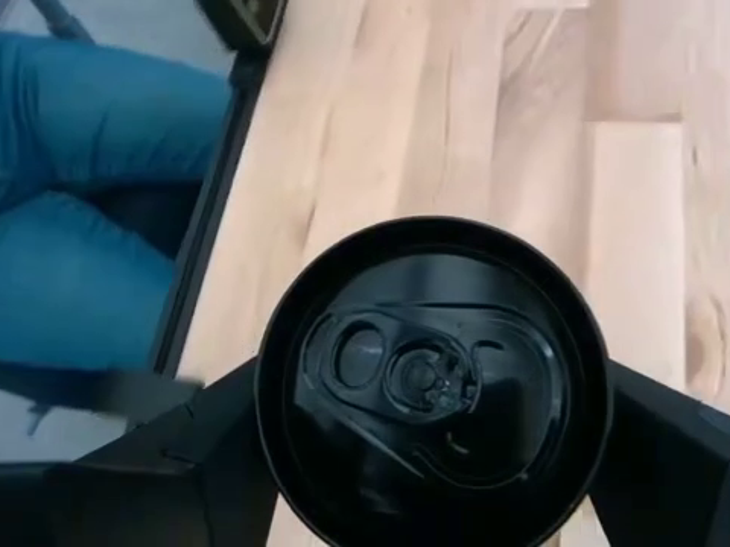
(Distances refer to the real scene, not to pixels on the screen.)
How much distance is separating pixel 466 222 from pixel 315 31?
29.2 cm

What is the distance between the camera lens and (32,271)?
50.6cm

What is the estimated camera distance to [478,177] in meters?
0.258

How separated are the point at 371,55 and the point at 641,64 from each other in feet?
0.502

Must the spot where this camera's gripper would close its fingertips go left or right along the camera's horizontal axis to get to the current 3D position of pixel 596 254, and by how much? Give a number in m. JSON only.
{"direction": "right", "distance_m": 0.094}

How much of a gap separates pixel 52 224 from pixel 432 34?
1.462 feet

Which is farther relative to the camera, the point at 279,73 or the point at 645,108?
the point at 279,73

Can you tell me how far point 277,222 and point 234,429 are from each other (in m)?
0.216

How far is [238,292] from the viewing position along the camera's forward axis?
10.61 inches

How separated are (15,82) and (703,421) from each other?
27.32 inches

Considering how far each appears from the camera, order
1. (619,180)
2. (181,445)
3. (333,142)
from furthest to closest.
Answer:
1. (333,142)
2. (619,180)
3. (181,445)

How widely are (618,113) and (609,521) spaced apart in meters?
0.229

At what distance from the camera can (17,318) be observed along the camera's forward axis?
1.632 feet

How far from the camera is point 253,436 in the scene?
0.078 metres

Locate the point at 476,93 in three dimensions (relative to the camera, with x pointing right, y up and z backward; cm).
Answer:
(6.3, 10.2, -27.7)

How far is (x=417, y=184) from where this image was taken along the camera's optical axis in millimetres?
266

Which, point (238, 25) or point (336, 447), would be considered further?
point (238, 25)

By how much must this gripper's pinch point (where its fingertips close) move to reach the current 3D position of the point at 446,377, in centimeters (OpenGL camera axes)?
(-0.2, 0.3, 3.2)

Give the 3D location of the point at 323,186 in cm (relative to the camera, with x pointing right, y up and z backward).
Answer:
(-2.3, 4.9, -28.0)

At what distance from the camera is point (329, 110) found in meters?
0.299

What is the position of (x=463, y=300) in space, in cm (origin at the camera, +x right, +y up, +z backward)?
(1.6, -0.4, -8.1)

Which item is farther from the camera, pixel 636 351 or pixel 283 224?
pixel 283 224

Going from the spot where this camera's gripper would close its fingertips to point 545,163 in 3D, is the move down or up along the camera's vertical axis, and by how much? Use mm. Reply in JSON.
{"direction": "up", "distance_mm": 76}

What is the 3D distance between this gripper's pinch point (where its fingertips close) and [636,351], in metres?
0.145

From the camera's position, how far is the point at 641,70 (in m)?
0.257

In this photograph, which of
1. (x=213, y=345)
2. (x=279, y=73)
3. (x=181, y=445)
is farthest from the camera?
(x=279, y=73)

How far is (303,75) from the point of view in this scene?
0.314 metres
